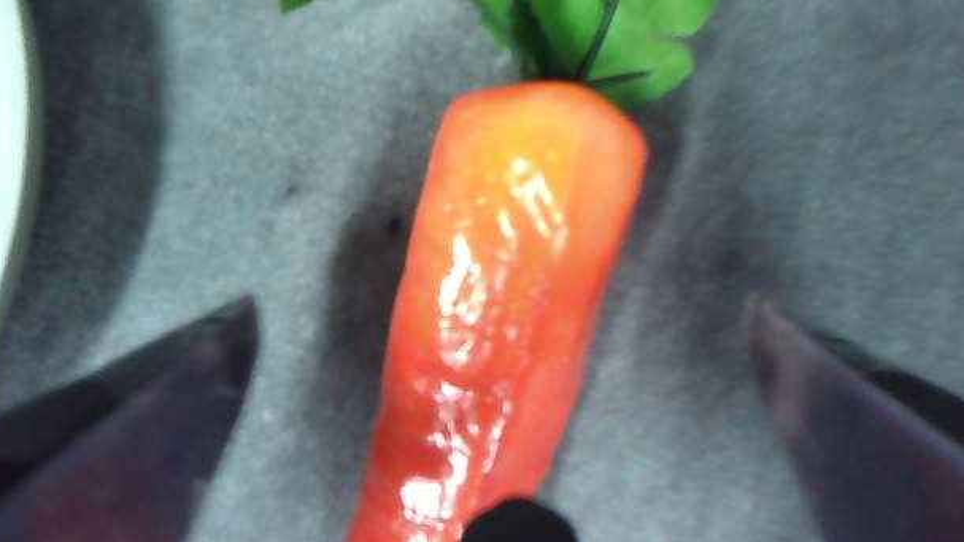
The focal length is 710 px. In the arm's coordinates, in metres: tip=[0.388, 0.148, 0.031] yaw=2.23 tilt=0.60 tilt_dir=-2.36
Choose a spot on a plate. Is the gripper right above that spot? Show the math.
Plate: at (11, 81)
Spot straight below the gripper: (506, 314)
Error right in the image ≈ -0.098 m
Error up in the image ≈ 0.043 m
Image right, in the arm's axes = (cos(yaw), sin(yaw)) = (cos(2.23), sin(2.23)) = (-0.612, 0.790)
Image up, in the arm's axes = (-sin(yaw), cos(yaw)) = (-0.790, -0.612)
Move = error right * image right + error up * image up = -0.098 * (-0.612, 0.790) + 0.043 * (-0.790, -0.612) = (0.026, -0.104) m
Target = tip + move = (0.388, 0.148) + (0.026, -0.104) = (0.414, 0.044) m
Distance to move = sqrt(0.026^2 + (-0.104)^2) = 0.107 m
Lined up (within 0.02 m)? 0.107 >= 0.02, so no
